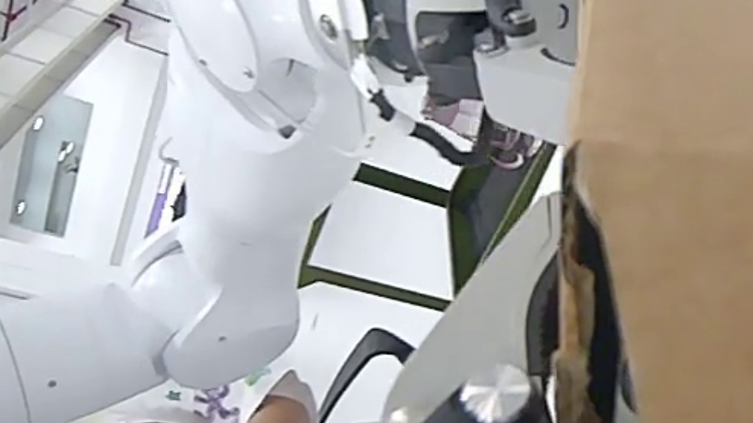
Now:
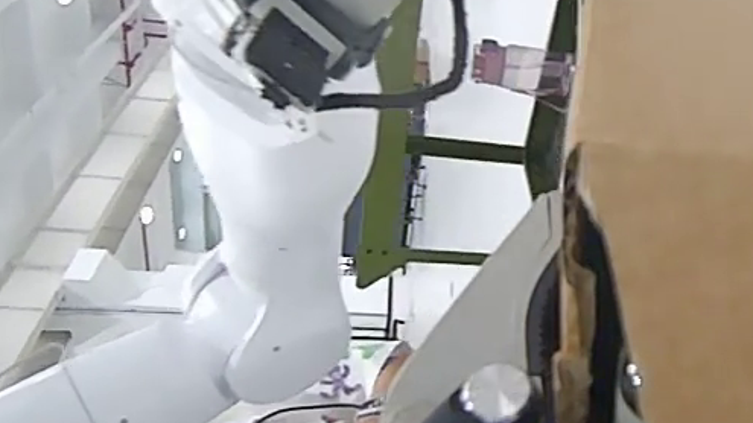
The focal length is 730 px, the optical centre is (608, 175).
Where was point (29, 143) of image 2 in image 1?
out of view
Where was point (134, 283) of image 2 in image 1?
out of view
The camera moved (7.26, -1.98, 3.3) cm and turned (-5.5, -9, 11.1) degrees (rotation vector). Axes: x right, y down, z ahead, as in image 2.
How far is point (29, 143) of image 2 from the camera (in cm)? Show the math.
Same point in image 1: out of view, so can't triangulate
Depth ≈ 527.9 cm
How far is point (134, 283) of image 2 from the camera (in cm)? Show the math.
Same point in image 1: out of view, so can't triangulate
Depth ≈ 501.2 cm
